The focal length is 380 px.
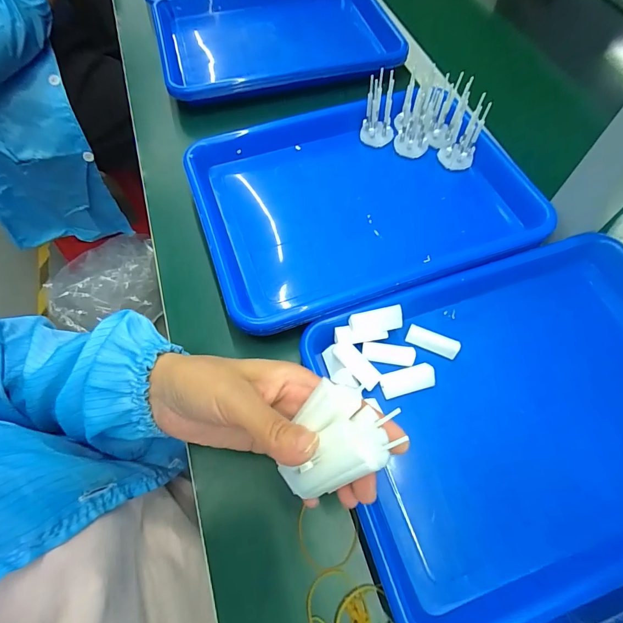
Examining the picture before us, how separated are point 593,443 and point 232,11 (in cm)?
76.3

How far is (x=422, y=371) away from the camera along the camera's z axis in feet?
1.080

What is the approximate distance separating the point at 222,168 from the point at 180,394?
313 mm

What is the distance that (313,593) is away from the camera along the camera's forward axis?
0.267 meters

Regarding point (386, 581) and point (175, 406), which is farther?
point (386, 581)

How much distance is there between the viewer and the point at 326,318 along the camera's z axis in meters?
0.338

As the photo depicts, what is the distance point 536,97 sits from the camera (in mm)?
1240

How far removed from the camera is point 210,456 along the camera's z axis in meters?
0.296

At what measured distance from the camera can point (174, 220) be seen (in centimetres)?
87.9

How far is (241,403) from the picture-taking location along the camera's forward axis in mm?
209

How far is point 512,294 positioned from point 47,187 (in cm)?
100.3

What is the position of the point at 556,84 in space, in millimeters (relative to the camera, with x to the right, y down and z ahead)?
(773, -716, 1193)

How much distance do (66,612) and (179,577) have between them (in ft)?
0.417

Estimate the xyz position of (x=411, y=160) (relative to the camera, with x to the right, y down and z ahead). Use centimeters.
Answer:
(11.8, -17.9, 44.9)

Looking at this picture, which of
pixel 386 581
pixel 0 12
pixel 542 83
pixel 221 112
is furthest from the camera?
pixel 542 83

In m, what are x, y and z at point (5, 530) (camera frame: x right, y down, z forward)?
(-0.147, 0.105, 0.182)

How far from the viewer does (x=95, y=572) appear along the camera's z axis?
0.697 feet

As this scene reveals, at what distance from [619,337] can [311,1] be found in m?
0.690

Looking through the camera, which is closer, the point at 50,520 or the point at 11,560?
the point at 11,560

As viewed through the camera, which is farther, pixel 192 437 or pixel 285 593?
pixel 285 593

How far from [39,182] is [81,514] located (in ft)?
3.068

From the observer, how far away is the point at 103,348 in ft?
0.823

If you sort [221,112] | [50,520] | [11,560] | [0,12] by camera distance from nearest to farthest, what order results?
[11,560] < [50,520] < [221,112] < [0,12]
